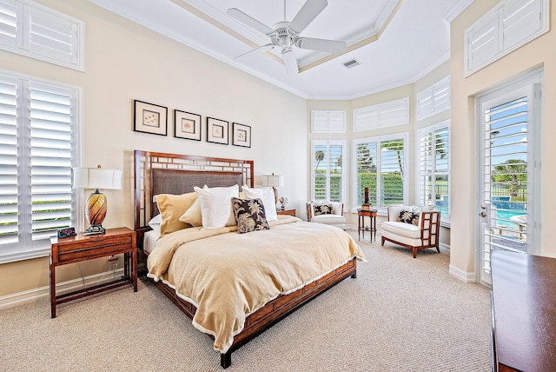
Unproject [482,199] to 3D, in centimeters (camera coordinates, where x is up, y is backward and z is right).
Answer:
(-16, -285, 243)

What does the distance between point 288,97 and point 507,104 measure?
12.8ft

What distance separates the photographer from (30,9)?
8.05 feet

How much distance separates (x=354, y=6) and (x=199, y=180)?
129 inches

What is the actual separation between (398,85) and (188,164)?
4786 mm

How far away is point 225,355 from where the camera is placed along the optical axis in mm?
1628

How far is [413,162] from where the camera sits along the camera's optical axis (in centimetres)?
523

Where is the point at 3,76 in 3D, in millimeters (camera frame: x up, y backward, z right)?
(1057, -2314, -2645)

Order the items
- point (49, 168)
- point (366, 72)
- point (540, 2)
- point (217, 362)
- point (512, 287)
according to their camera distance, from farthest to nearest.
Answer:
point (366, 72), point (49, 168), point (540, 2), point (217, 362), point (512, 287)

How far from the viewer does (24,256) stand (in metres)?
2.42

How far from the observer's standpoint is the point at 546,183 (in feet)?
6.91

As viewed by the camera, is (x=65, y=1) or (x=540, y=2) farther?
(x=65, y=1)

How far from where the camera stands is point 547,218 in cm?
210

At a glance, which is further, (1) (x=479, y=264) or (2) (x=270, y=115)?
(2) (x=270, y=115)

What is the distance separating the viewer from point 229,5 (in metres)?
3.22

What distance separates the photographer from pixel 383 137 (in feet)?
18.4

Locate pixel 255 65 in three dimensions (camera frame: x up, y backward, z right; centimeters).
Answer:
(225, -450, -41)

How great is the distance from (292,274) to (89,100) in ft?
9.84

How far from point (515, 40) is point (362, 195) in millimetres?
3993

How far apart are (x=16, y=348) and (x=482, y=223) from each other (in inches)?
182

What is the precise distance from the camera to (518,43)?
2.30m

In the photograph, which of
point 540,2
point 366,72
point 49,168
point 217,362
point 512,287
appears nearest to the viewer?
point 512,287

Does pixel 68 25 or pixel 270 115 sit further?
pixel 270 115
